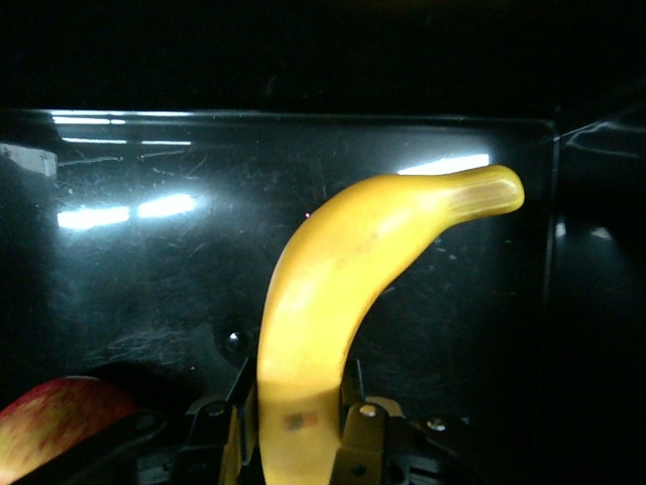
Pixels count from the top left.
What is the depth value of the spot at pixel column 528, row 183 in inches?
7.2
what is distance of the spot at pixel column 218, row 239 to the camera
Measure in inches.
7.3
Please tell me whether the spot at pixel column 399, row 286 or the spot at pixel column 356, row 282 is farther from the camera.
spot at pixel column 399, row 286
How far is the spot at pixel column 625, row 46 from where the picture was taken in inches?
4.8
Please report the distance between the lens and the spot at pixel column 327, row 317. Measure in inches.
5.2
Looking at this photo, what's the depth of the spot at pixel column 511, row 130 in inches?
7.1
